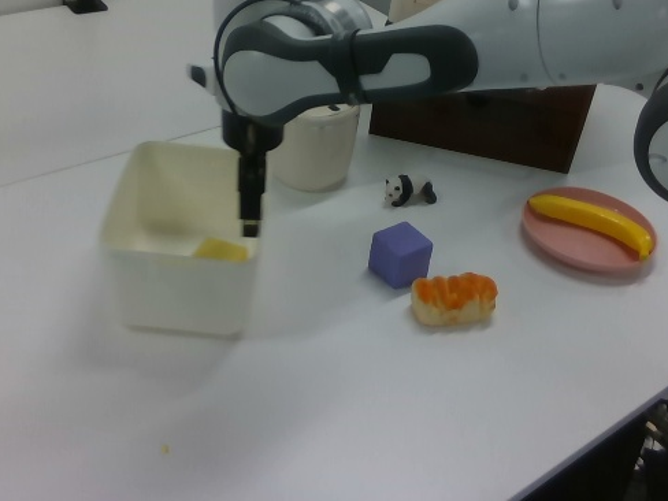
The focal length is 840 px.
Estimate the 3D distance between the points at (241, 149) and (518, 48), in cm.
38.6
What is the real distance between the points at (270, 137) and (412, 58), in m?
0.30
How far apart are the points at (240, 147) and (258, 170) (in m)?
0.04
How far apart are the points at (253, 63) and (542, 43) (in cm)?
25.5
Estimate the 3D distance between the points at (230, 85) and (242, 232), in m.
0.28
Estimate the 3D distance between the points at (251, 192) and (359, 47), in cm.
29.8
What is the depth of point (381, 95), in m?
0.72
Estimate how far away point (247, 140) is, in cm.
95.1
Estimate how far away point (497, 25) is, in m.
0.67
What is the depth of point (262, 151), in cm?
96.1
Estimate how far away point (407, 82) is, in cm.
70.5
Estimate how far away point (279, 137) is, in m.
0.97
